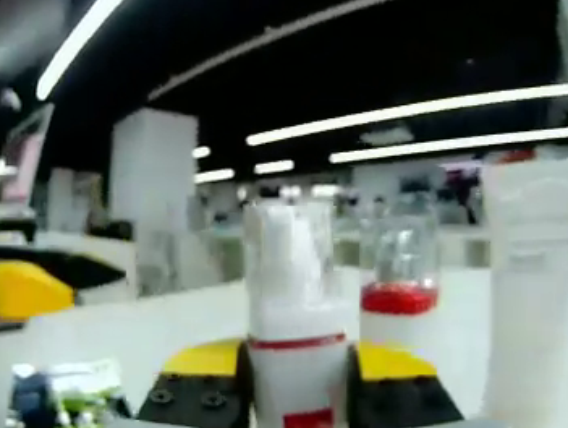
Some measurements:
**Question:** Tell me the distance from the camera to the spot at (152, 320). Measure in m. A rough figure will do.
**Answer:** 0.5 meters

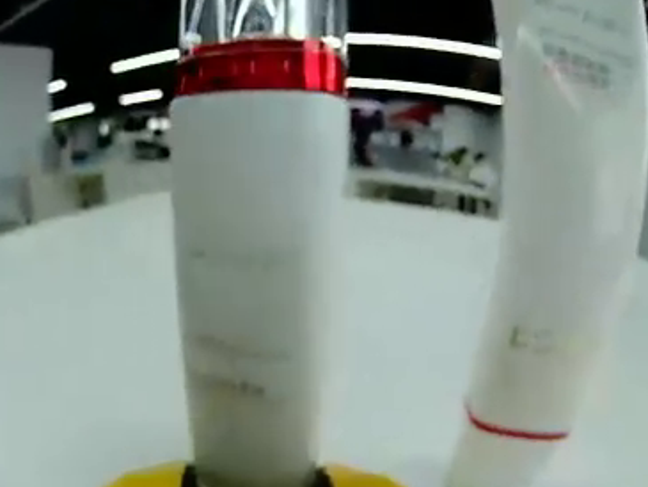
**Question:** Tell me the distance from the camera to the spot at (16, 84). Measure in m. A rough figure will do.
**Answer:** 3.0 meters

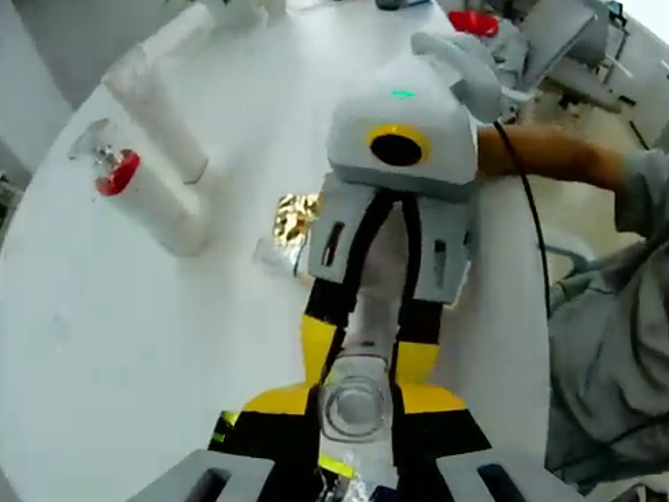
**Question:** Tell me the distance from the camera to the spot at (166, 69). Measure in m. A rough figure will do.
**Answer:** 0.5 meters

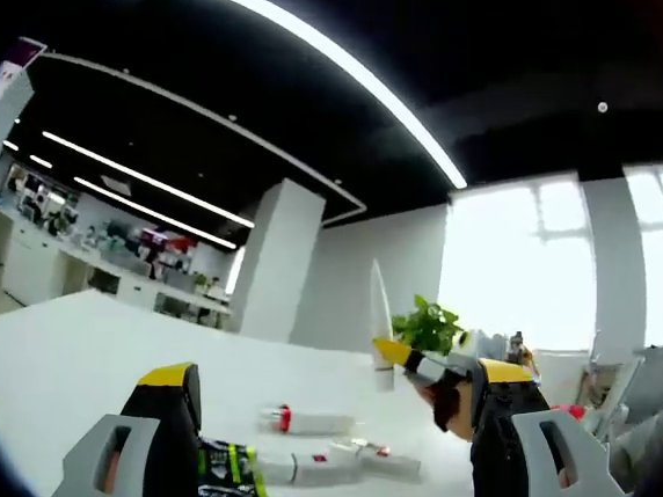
**Question:** Tell me the distance from the camera to the spot at (385, 63). Measure in m. A rough figure will do.
**Answer:** 1.5 meters

